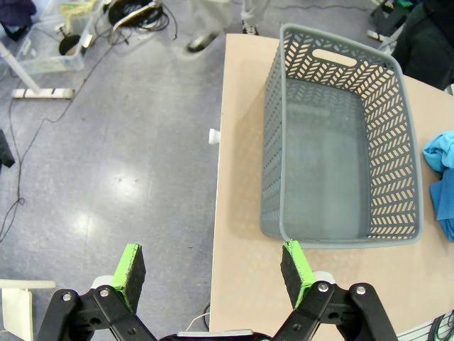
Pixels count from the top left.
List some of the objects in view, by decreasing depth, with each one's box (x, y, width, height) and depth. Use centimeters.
black cable coil: [108, 0, 59, 29], 143.1 cm
clear plastic bin: [16, 15, 78, 60], 133.7 cm
blue cloth: [423, 131, 31, 43], 42.9 cm
gray plastic basket: [261, 24, 162, 225], 41.6 cm
blue cloth: [430, 168, 24, 74], 37.5 cm

